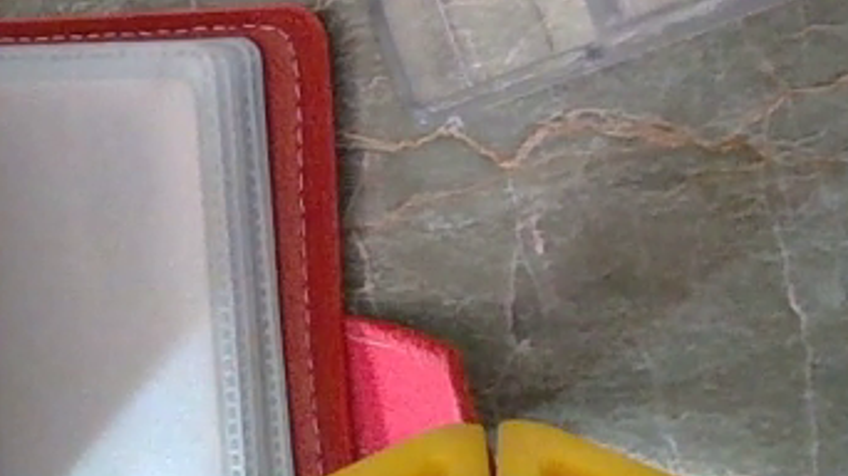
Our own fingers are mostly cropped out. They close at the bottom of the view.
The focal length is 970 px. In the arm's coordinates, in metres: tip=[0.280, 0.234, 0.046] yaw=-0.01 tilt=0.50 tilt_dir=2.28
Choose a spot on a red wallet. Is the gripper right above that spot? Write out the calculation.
Red wallet: pixel (365, 383)
Going straight down, the gripper lands at: (577, 367)
Gap right in the image ≈ -0.027 m
Gap up in the image ≈ -0.003 m
Image right, in the arm's axes = (cos(yaw), sin(yaw)) = (cos(-0.01), sin(-0.01)) = (1.000, -0.010)
Image up, in the arm's axes = (-sin(yaw), cos(yaw)) = (0.010, 1.000)
Move = gap right × image right + gap up × image up = -0.027 × (1.000, -0.010) + (-0.003) × (0.010, 1.000) = (-0.027, -0.003) m
New position = tip + move = (0.280, 0.234) + (-0.027, -0.003) = (0.253, 0.231) m
Distance to move = √((-0.027)² + (-0.003)²) = 0.027 m
Lined up (within 0.02 m)? 0.027 ≥ 0.02, so no
